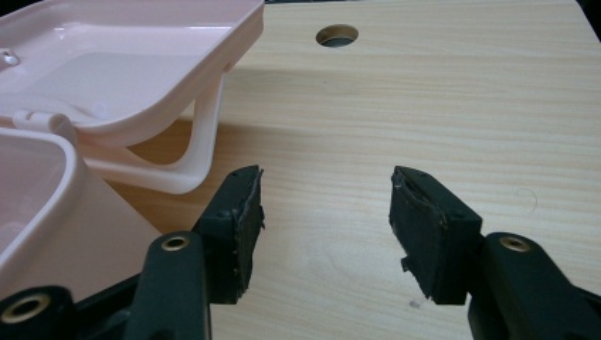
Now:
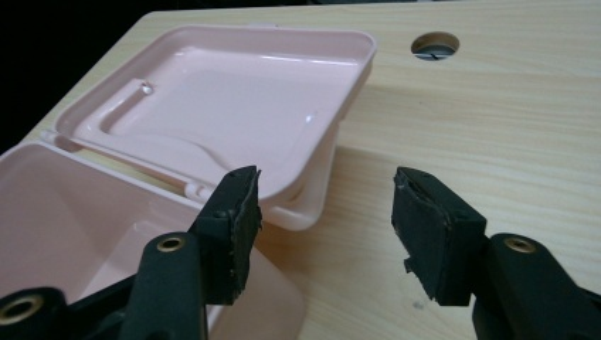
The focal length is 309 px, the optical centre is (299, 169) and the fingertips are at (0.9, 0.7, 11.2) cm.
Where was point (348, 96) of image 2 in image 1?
[224, 41]
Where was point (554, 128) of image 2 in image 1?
[441, 95]
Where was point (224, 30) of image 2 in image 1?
[110, 1]
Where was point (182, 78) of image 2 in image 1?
[61, 53]
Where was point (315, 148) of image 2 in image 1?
[179, 83]
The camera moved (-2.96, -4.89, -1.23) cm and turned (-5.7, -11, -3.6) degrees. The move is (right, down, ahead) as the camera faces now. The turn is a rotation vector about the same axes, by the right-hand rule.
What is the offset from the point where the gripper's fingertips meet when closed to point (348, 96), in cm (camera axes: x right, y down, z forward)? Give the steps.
In image 1: (224, 41)
Lens distortion: small
Without the rotation = (224, 41) rotated by (5.7, 11, 3.6) degrees = (292, 4)
Parallax in y = 4 − 96 = -92 px
Pixels from centre = 4 − 169 = -165 px
Depth = (focal length × move down − pixels from centre × move ahead) ÷ parallax = (309 × (-4.89) − (-165) × (-1.23)) ÷ (-92) = (-1511.01 − 202.95) ÷ (-92) = -1713.96 ÷ (-92) = 18.6 cm
Right of the camera = (x − centre x) × depth ÷ focal length = (348 − 299) × 18.6 ÷ 309 = 2.9 cm
Down from the camera = (y − centre y) × depth ÷ focal length = (96 − 169) × 18.6 ÷ 309 = -4.4 cm
Offset = (right, down, depth) − fingertips = (2.9, -4.4, 18.6) − (0.9, 0.7, 11.2) = (2.0, -5.1, 7.4) cm
Would closing now pinch that exact spot? no
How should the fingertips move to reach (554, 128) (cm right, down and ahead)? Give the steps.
In image 1: (441, 95)
Lens distortion: small
Without the rotation = (441, 95) rotated by (5.7, 11, 3.6) degrees = (533, 63)
Parallax in y = 63 − 128 = -65 px
Pixels from centre = 63 − 169 = -106 px
Depth = (focal length × move down − pixels from centre × move ahead) ÷ parallax = (309 × (-4.89) − (-106) × (-1.23)) ÷ (-65) = (-1511.01 − 130.38) ÷ (-65) = -1641.39 ÷ (-65) = 25.3 cm
Right of the camera ≈ 21.1 cm
Down from the camera ≈ -3.4 cm
Offset = (right, down, depth) − fingertips = (21.1, -3.4, 25.3) − (0.9, 0.7, 11.2) = (20.2, -4.1, 14.1) cm
Would closing now pinch that exact spot? no
